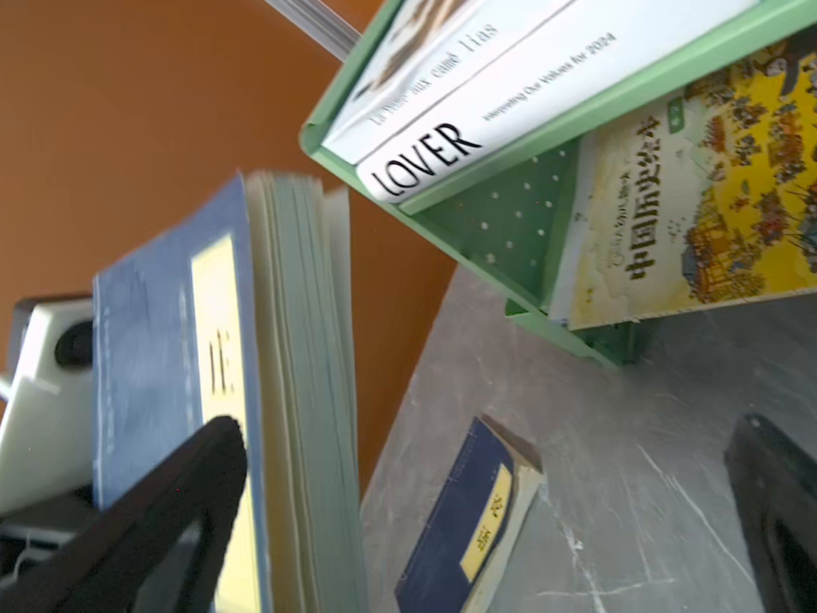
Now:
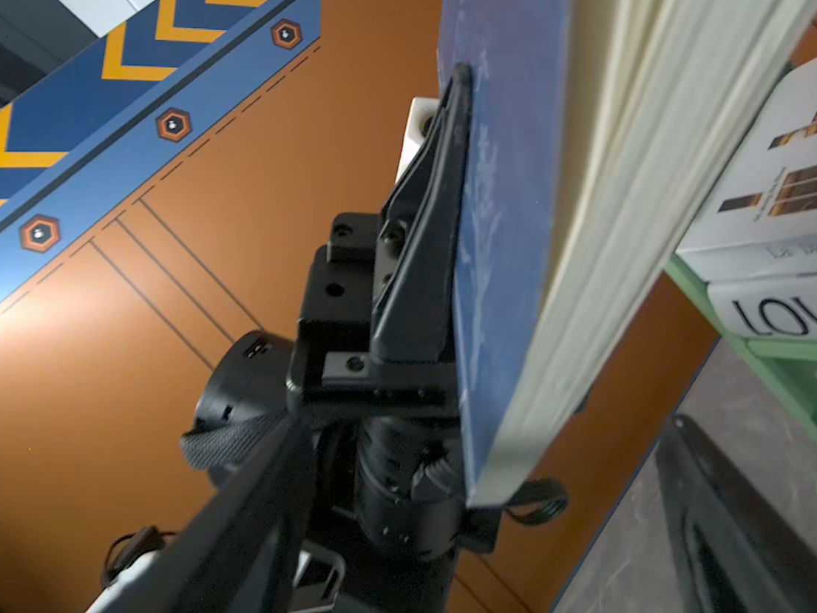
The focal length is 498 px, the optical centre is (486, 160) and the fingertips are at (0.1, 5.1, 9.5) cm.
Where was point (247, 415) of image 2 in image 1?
out of view
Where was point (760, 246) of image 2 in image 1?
[367, 118]
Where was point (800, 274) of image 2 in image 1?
[395, 134]
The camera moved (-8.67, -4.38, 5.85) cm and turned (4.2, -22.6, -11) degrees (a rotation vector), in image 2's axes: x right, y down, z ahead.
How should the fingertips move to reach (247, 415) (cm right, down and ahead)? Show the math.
In image 1: out of view, so can't triangulate
Estimated depth ~ 21.2 cm
Right of the camera ~ -10.2 cm
Down from the camera ~ 10.1 cm
Offset = (right, down, depth) - fingertips = (-10.2, 10.1, 21.2) - (0.1, 5.1, 9.5) = (-10.3, 5.0, 11.7) cm
Would the fingertips close on that exact spot? no
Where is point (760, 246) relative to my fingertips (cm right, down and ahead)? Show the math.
In image 1: (367, 118)
Lens distortion: small
With the camera's turn undone = (367, 118) rotated by (-4.2, 22.6, 11) degrees = (572, 152)
Shift in x = 572 - 760 = -188 px
Pixels from centre = 572 - 486 = 86 px
Depth = (focal length * move right - pixels from centre * move ahead) / shift = (498 * (-8.67) - 86 * 5.85) / (-188) = (-4317.66 - 503.1) / (-188) = -4820.76 / (-188) = 25.6 cm
Right of the camera ~ 14.1 cm
Down from the camera ~ 4.1 cm
Offset = (right, down, depth) - fingertips = (14.1, 4.1, 25.6) - (0.1, 5.1, 9.5) = (14.0, -1.0, 16.1) cm
Would the fingertips close on that exact spot? no
